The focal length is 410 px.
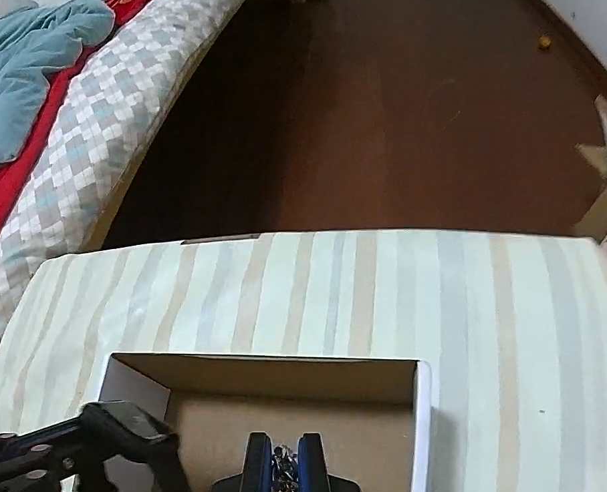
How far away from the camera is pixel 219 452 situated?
0.760ft

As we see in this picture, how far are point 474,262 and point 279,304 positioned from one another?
140 mm

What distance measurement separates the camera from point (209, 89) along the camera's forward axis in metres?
1.46

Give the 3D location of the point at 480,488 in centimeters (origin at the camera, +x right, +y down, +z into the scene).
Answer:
(10.1, 12.7, 18.3)

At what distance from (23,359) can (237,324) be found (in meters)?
0.24

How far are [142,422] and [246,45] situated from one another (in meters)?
1.78

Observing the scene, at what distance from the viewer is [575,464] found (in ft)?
0.57

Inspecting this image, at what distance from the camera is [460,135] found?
988 millimetres

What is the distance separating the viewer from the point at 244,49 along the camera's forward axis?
1.62 meters

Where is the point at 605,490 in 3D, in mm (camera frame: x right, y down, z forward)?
(178, 125, 157)

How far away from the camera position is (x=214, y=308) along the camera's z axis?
0.985ft

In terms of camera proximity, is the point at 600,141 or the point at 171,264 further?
the point at 600,141

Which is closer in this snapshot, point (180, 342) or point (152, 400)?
point (152, 400)

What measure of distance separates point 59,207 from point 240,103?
38.10 inches

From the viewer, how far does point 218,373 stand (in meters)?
0.22

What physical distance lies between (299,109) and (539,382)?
3.719ft

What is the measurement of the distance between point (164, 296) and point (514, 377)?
0.873ft

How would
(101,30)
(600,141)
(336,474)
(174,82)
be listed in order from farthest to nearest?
(600,141) > (101,30) > (174,82) > (336,474)

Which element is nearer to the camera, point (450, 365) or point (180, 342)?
point (450, 365)

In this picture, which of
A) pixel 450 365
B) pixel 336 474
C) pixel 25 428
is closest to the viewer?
pixel 336 474

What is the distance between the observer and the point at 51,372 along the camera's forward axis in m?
0.31

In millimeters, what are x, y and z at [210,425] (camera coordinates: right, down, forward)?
(-61, 115, 244)

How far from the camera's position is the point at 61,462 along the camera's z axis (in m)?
0.12
